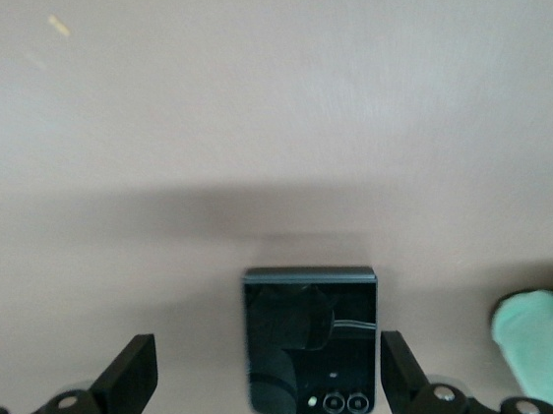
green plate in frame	NO.
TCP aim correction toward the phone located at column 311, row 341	2.0 cm to the right and 1.6 cm down.
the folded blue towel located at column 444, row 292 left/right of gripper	Not visible.
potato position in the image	No potato in this image.
